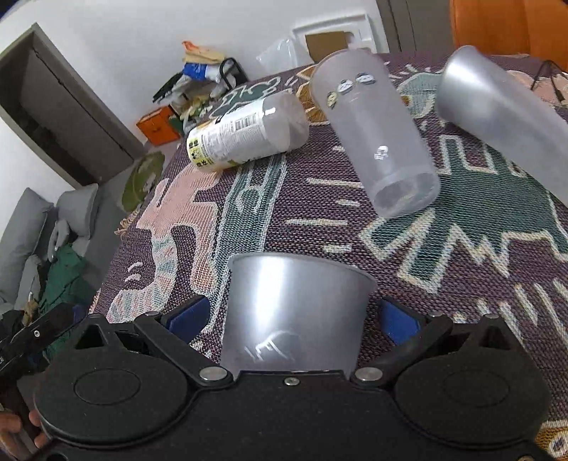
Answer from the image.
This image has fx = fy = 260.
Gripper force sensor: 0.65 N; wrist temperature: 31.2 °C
Input: Could you estimate how far the point at x=245, y=136 is from the camera in mm? Number only.
Output: 240
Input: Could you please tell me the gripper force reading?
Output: 0.65 N
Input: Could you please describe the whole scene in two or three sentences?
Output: A black gripper with blue pads on its fingers is positioned around an upside-down, silvery-grey cup on a patterned cloth. Two translucent cups and a white container with a printed label lie on their sides nearby. In the background there are grey cushions, a pale wall and a pile of assorted items.
Input: Work out how far point x=197, y=325 is from the camera's viewpoint. (in mm) Number only.
Output: 118
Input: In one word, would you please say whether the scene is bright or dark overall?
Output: Bright
Input: quick q: the frosted plastic cup at x=291, y=319 farther from cam than point x=359, y=135? True or false?
Output: False.
Input: Camera-wise, point x=324, y=126 or point x=307, y=210, which is closer?
Output: point x=307, y=210
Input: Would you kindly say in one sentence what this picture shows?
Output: It shows a gripper's view of several cups and a labelled container on a cloth-covered surface in a room.
